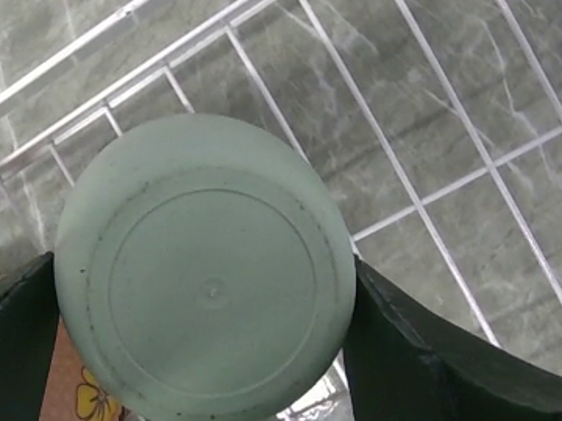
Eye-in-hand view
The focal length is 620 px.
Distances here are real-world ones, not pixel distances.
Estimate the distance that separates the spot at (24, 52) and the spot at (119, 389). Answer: approximately 19.2cm
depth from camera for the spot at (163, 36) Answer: approximately 25.5cm
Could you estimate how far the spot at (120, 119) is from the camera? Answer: approximately 26.3cm
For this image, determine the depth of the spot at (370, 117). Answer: approximately 25.0cm
